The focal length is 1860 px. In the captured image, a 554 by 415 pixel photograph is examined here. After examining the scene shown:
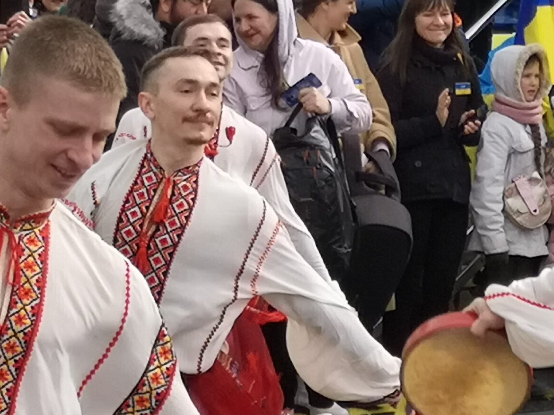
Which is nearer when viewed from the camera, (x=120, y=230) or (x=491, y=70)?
(x=120, y=230)

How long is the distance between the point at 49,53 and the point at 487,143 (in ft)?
18.6

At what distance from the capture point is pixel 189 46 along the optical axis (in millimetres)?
6059

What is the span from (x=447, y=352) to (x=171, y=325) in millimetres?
824

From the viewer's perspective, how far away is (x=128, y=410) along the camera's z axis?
3.74 m

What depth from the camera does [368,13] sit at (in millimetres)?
9494

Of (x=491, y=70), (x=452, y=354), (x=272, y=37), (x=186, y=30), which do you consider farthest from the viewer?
(x=491, y=70)

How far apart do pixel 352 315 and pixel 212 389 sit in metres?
0.46

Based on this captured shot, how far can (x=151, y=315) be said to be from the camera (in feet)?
12.4

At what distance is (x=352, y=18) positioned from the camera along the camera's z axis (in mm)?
9584

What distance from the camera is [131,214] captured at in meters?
5.33

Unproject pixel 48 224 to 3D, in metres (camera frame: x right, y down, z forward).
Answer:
(-0.45, 0.03, 3.71)

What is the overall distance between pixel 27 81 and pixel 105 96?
0.15 meters

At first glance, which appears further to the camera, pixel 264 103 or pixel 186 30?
pixel 264 103

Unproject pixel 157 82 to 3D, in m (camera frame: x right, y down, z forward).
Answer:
(-0.35, -0.36, 5.38)

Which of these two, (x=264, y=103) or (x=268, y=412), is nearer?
(x=268, y=412)

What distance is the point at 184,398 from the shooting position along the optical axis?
385 cm

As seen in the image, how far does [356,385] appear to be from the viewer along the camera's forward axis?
5394mm

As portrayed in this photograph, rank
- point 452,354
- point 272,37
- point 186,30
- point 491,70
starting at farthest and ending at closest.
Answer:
point 491,70, point 272,37, point 186,30, point 452,354

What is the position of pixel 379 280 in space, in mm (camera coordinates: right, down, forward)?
(456, 328, 8308)

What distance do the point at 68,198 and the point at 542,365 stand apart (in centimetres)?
148

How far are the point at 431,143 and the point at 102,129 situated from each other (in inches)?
212

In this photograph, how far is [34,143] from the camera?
3.48 metres
